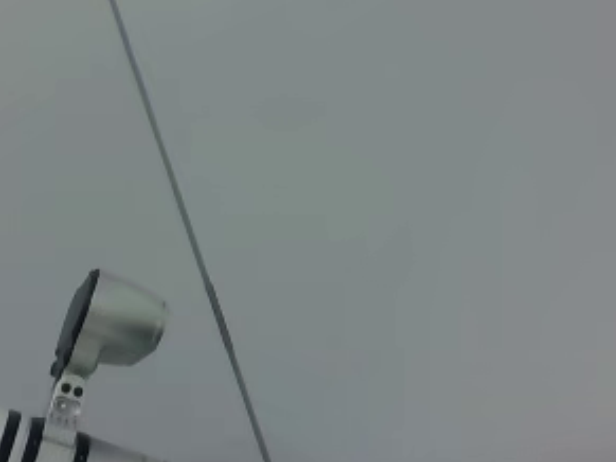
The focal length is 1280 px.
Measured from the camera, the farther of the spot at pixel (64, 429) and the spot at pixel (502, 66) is the spot at pixel (502, 66).
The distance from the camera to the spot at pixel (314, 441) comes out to 84.8 cm.
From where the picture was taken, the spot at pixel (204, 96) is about 81.2 cm away.
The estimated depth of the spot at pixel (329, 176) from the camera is 83.9 cm.
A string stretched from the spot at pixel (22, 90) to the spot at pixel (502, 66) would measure 31.9 cm.
